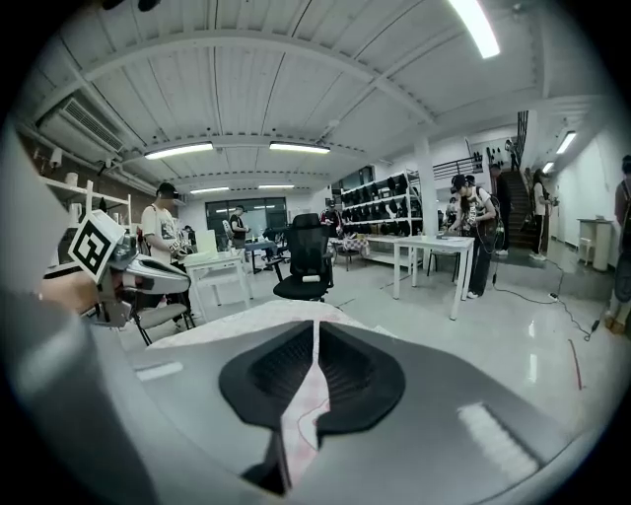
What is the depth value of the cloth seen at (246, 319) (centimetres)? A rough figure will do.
42 cm.

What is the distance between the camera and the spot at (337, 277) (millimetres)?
I'd estimate 2743 mm.

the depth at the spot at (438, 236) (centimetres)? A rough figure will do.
The spot at (438, 236) sits about 139 cm away.

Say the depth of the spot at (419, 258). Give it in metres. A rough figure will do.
The depth is 2.89 m.

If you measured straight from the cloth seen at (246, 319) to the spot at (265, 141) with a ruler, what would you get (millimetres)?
roughly 3106 mm

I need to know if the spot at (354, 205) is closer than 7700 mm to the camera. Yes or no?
yes

